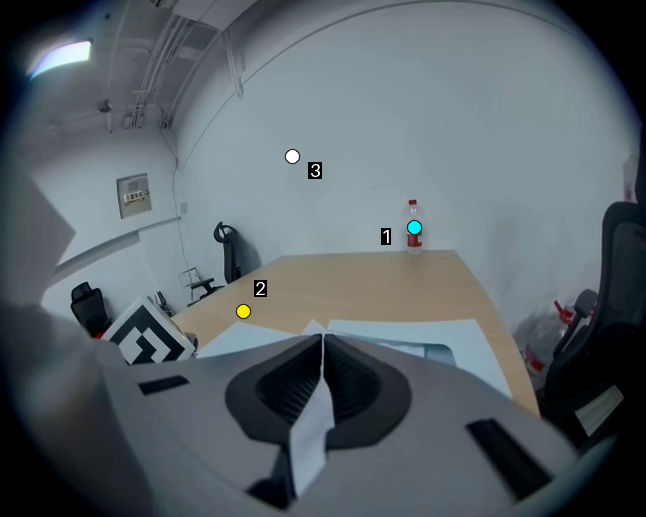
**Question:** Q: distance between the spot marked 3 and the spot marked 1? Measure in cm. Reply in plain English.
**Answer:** 72.7 centimeters or so.

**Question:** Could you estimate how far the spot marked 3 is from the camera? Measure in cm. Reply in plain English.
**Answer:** The depth is 74.3 centimeters.

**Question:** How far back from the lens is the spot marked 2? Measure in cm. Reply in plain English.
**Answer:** 44.4 centimeters or so.

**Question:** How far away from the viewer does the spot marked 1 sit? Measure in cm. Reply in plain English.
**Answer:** That's 56.6 centimeters.

